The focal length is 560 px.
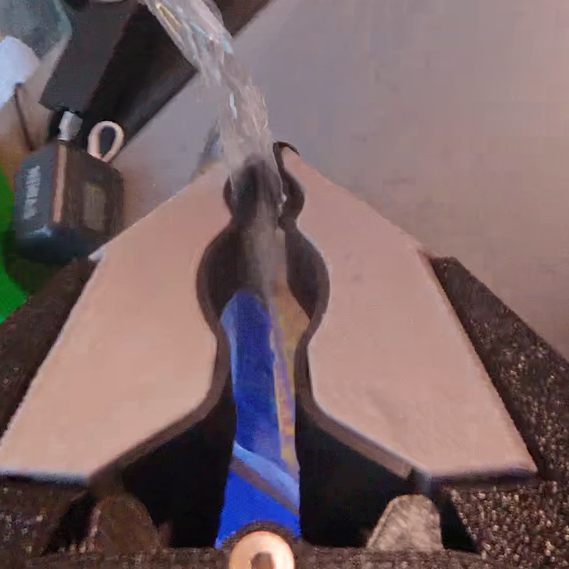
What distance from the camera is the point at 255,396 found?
0.144 metres

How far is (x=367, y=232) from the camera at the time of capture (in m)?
0.105

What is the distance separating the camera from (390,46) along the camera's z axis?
31.9 centimetres

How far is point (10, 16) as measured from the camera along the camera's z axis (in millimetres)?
2022

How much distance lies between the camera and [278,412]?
0.488 ft

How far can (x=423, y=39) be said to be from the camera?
1.015 ft

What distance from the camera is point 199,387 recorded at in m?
0.076

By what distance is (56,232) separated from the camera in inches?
13.51

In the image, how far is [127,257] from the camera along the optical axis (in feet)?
0.318
